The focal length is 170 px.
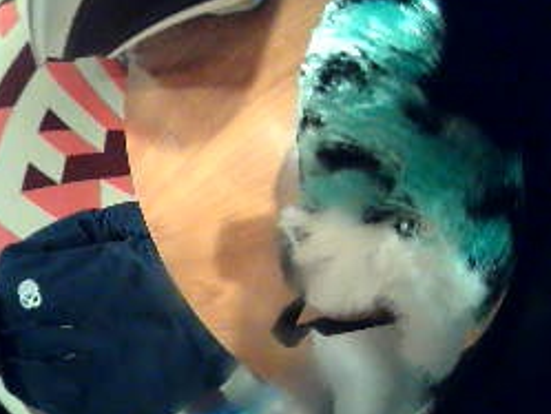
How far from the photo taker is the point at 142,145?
116 millimetres

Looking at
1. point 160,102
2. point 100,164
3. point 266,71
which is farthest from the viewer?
point 100,164

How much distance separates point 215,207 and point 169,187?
46mm

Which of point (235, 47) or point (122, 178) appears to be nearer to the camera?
point (235, 47)

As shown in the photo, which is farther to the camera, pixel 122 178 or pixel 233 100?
pixel 122 178

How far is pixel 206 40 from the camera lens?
8.0 centimetres

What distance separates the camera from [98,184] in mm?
727

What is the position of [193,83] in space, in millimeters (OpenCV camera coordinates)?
(-51, -85, 89)

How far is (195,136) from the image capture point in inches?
3.73

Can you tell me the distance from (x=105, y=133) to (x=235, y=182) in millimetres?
1598

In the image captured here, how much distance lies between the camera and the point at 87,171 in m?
0.664

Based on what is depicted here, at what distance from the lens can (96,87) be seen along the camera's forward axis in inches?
28.33

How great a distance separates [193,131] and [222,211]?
2.20 inches

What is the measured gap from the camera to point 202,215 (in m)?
0.102

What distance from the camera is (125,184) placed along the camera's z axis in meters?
0.925

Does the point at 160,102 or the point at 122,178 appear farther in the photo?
the point at 122,178

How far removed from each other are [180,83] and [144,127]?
55 mm

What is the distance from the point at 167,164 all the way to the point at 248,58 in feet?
0.302

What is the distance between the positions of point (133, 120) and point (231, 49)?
0.402ft

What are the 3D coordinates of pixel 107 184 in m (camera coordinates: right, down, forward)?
(-1.120, -0.136, 0.789)

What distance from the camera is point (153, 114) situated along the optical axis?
10.7cm

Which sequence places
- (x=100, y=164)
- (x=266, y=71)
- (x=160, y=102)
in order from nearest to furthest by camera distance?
1. (x=266, y=71)
2. (x=160, y=102)
3. (x=100, y=164)

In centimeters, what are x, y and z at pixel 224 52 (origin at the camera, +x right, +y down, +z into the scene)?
(-2.6, -9.8, 7.9)
